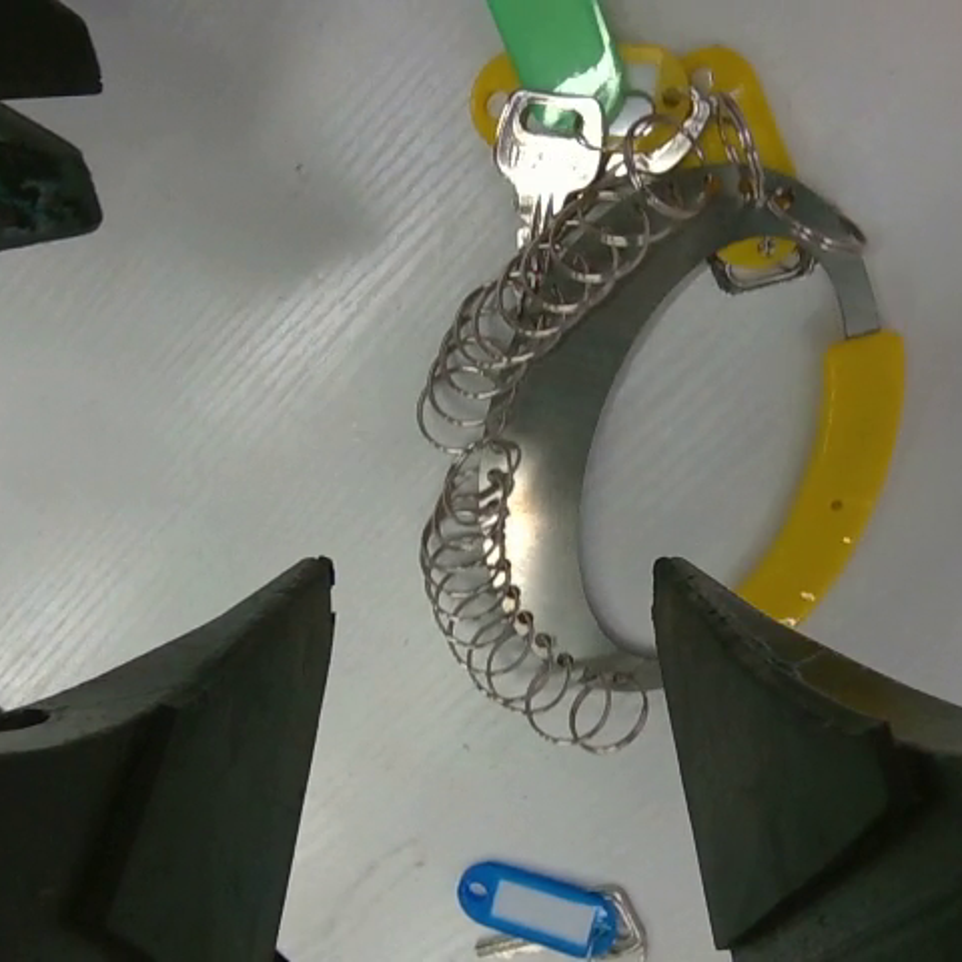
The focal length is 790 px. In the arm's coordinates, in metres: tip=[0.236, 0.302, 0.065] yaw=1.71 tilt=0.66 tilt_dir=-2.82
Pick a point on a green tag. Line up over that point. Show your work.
Green tag: pixel (558, 45)
Spot straight below the gripper: (524, 498)
Gap right in the picture ≈ 0.007 m
Gap up in the picture ≈ 0.103 m
Picture right, in the arm's axes = (cos(yaw), sin(yaw)) = (cos(1.71), sin(1.71)) = (-0.139, 0.990)
Picture up, in the arm's axes = (-sin(yaw), cos(yaw)) = (-0.990, -0.139)
Move = gap right × picture right + gap up × picture up = 0.007 × (-0.139, 0.990) + 0.103 × (-0.990, -0.139) = (-0.103, -0.007) m
Target = tip + move = (0.236, 0.302) + (-0.103, -0.007) = (0.133, 0.295) m
Length of the move = √((-0.103)² + (-0.007)²) = 0.103 m
Already lined up (within 0.02 m)? 0.103 ≥ 0.02, so no
